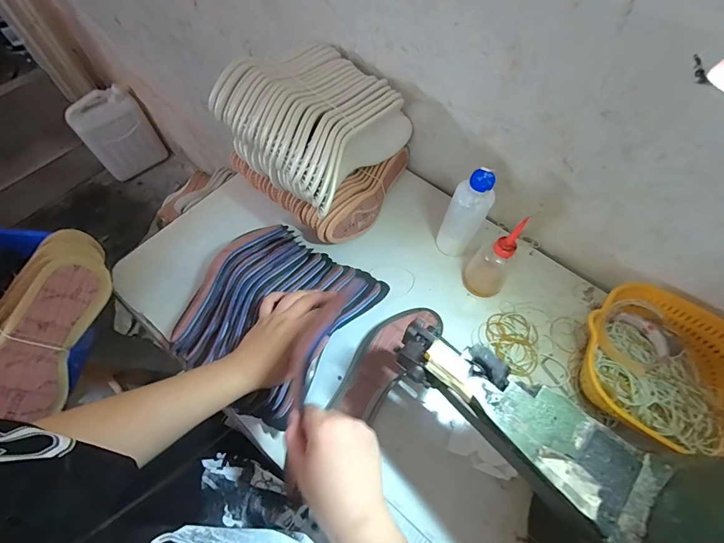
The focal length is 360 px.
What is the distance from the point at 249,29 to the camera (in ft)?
2.397

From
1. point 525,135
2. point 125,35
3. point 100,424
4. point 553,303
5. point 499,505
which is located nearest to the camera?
point 100,424

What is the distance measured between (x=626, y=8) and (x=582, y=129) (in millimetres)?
131

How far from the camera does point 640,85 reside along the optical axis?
38.5 cm

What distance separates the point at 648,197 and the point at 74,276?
0.760 metres

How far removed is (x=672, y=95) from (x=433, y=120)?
0.305 m

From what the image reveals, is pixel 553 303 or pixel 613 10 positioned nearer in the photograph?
pixel 613 10

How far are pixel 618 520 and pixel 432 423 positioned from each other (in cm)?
22.6

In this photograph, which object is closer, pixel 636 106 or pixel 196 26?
pixel 636 106

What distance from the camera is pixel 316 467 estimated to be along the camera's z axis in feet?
1.027

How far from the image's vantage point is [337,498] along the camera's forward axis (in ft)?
0.996

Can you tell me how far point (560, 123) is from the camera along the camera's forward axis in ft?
1.522

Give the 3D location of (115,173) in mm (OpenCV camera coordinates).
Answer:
(-1061, -424, 1551)

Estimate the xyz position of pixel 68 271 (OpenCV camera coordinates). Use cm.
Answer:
(-39.3, 0.0, 48.1)

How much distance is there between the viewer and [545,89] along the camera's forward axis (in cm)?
44.7

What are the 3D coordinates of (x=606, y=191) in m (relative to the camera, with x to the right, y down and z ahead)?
(0.334, -0.109, 0.491)

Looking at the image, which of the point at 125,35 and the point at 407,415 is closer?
the point at 407,415

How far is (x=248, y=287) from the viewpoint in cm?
52.8

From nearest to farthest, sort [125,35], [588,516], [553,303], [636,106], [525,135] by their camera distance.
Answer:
1. [588,516]
2. [636,106]
3. [525,135]
4. [553,303]
5. [125,35]

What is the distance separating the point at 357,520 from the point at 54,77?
1.923 meters

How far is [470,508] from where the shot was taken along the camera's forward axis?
454 millimetres

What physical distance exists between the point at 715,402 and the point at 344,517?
0.518m

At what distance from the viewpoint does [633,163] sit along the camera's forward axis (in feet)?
1.457
